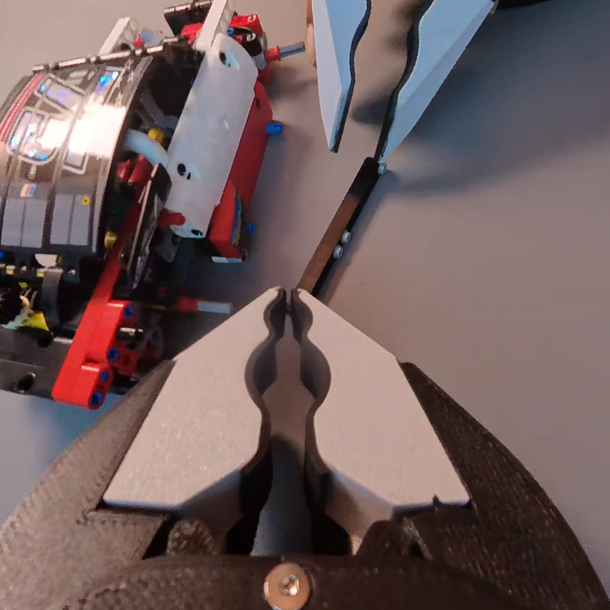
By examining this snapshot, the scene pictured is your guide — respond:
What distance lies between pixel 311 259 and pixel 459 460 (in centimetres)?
12.2

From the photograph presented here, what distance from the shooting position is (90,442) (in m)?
0.071

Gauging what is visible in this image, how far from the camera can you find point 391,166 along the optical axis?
190 millimetres

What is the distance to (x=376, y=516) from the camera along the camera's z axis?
0.063 m

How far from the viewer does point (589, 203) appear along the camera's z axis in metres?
0.158

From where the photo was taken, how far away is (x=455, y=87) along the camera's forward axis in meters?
0.200

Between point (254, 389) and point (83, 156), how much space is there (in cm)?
11.0

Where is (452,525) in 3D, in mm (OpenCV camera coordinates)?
(24, 36, 60)

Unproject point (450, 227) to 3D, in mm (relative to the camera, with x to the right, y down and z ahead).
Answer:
(62, -33, 169)

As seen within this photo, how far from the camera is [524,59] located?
0.646ft

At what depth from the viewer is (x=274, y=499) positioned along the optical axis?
138 mm

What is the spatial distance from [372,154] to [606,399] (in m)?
0.142

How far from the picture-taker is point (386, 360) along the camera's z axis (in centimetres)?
9.7

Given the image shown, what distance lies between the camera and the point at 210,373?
0.090 m

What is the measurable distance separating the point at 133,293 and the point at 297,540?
4.21 inches

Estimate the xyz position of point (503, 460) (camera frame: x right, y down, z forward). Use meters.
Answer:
(0.037, 0.030, 0.071)

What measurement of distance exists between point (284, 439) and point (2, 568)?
0.337 feet

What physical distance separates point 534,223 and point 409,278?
0.053m
